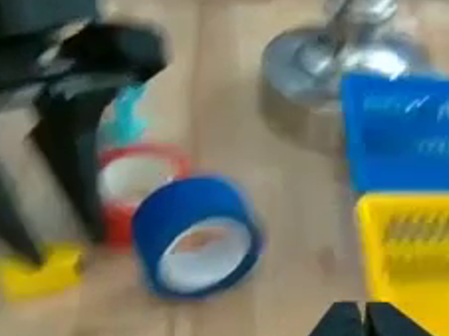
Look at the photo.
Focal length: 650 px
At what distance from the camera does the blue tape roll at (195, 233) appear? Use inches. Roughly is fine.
12 inches
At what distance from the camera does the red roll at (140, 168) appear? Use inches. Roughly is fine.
15 inches
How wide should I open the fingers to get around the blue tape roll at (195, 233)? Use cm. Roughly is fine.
5 centimeters
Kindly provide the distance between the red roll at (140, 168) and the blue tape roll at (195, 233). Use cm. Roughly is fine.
8 centimeters
